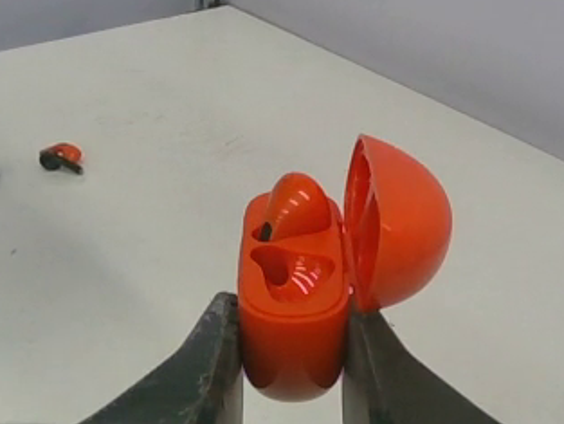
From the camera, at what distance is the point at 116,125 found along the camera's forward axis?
584mm

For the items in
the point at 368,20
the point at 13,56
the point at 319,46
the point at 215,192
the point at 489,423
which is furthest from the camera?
the point at 319,46

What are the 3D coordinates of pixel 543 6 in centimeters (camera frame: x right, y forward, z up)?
(23.0, 61.2, 18.1)

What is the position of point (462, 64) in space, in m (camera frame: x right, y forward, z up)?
(0.179, 0.691, 0.146)

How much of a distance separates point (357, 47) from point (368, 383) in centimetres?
71.3

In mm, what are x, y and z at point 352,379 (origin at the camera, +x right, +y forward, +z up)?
(12, 121, -29)

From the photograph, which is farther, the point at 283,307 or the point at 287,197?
the point at 287,197

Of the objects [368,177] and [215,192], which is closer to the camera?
[368,177]

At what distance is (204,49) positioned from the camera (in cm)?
73.9

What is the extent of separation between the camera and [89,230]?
0.464 metres

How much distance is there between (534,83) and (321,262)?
1.875ft

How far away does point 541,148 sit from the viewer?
2.162ft

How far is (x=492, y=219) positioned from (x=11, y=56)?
1.533ft

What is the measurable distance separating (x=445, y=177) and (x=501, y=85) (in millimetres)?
155

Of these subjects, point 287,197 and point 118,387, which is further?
point 118,387

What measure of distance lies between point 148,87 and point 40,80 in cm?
9.6

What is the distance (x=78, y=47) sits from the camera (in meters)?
0.708

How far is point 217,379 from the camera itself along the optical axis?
3.85 inches

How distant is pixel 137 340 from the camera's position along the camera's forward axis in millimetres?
385

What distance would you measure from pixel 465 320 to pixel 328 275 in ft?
1.043

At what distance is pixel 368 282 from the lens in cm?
12.0

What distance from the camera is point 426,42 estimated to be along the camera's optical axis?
71.2cm

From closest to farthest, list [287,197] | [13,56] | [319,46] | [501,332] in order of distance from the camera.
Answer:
[287,197], [501,332], [13,56], [319,46]
